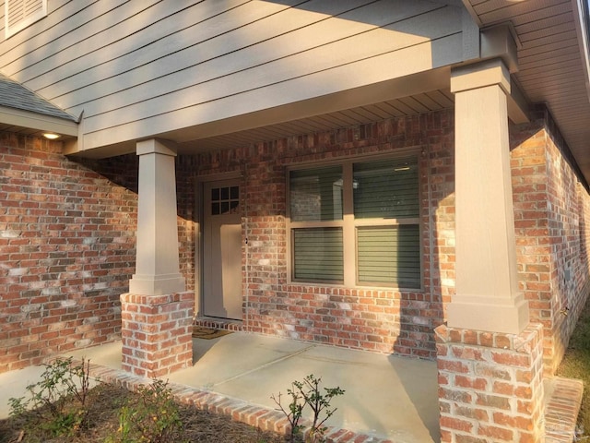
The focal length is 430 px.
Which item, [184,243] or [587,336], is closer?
[587,336]

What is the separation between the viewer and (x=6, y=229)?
460 centimetres

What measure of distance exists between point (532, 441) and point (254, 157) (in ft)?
14.9

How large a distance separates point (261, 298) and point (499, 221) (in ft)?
12.3

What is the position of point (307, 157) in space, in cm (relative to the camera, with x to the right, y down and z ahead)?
(16, -81, 541)

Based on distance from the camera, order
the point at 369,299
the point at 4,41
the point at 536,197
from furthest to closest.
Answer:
the point at 4,41
the point at 369,299
the point at 536,197

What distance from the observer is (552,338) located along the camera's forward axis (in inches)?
151

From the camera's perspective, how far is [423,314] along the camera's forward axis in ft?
14.8

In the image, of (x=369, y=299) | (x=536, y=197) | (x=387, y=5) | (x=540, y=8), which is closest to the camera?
(x=540, y=8)

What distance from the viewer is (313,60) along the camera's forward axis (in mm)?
3207

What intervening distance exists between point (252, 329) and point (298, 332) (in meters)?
0.77

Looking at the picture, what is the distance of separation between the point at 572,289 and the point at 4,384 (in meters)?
6.49

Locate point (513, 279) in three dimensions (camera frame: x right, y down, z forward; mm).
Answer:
(1291, 340, 2510)

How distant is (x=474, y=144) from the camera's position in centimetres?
260

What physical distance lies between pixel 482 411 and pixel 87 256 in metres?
4.70

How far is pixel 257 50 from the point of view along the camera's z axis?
3.53m

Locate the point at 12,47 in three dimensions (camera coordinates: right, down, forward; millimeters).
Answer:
(-4055, -2494, 6109)

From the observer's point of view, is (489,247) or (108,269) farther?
(108,269)

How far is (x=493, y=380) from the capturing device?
2.39 metres

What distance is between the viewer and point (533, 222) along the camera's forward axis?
156 inches

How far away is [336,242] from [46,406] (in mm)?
3364

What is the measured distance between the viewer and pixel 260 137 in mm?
5527

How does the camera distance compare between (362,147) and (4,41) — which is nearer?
(362,147)
